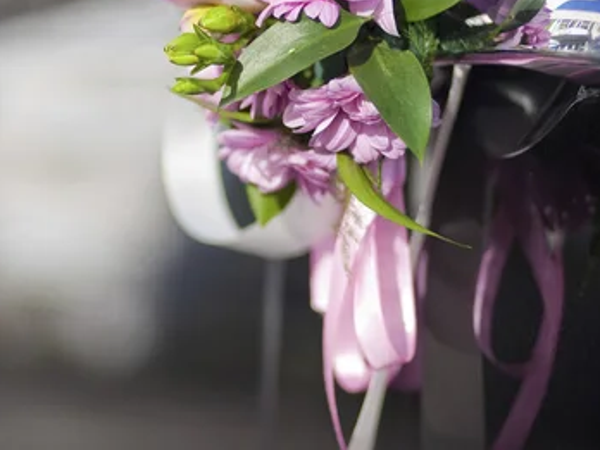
The length of the green leaf at [290, 52] is about 0.058 meters.
